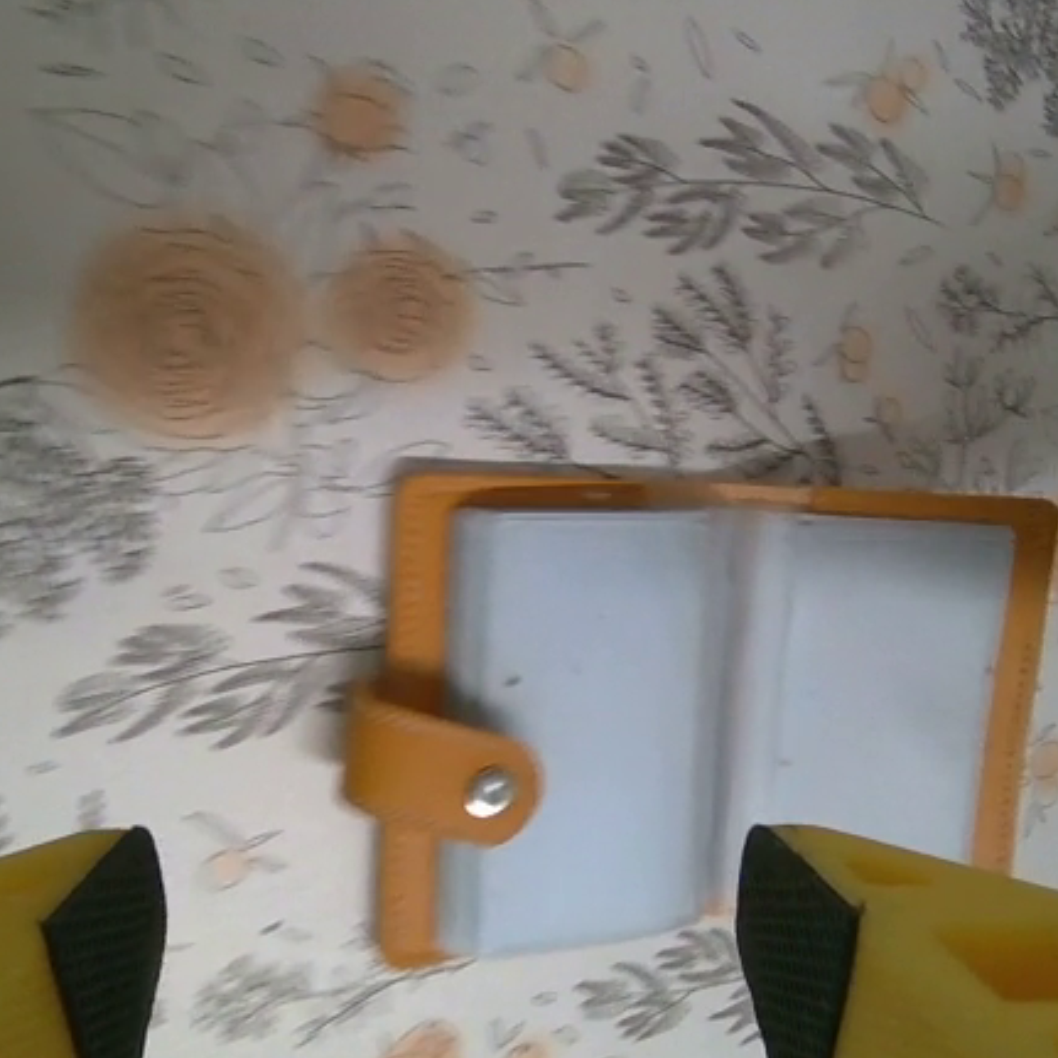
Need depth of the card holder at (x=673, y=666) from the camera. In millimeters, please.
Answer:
210 millimeters
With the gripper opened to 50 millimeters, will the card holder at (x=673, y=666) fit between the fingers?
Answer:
Nope
